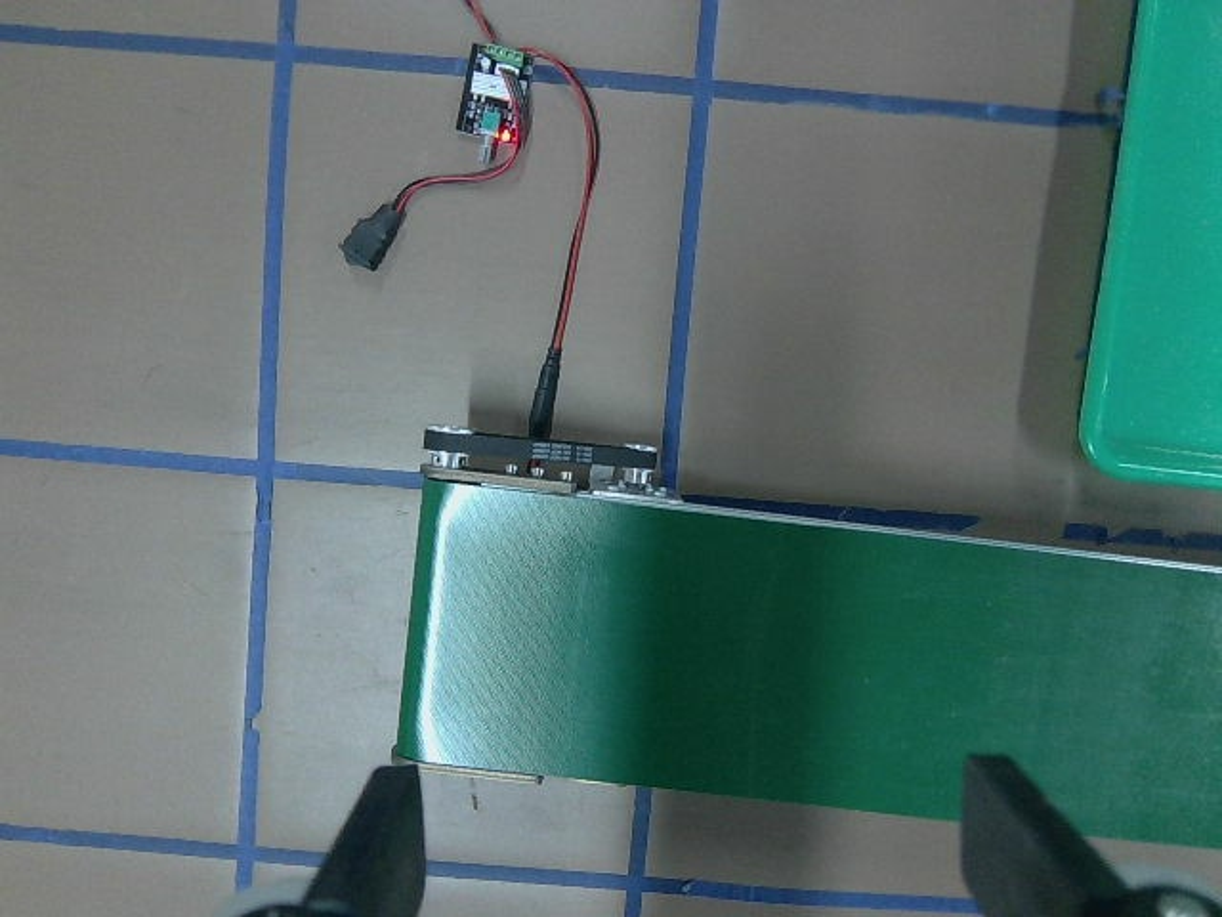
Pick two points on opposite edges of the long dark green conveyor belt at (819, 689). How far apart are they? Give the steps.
True size ≈ 14.6 cm
Endpoints: (807, 803), (837, 526)
Size in the image = sqrt((837 - 807)^2 + (803 - 526)^2) = 279 px
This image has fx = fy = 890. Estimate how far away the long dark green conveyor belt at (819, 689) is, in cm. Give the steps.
Distance from the camera = focal length * true size / size in the image = 890 * 14.6 / 279 = 46.6 cm
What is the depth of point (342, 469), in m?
0.53
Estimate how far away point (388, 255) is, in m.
0.52
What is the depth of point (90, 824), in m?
0.54
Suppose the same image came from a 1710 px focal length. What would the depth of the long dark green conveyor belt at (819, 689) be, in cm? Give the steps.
Distance from the camera = focal length * true size / size in the image = 1710 * 14.6 / 279 = 89.5 cm
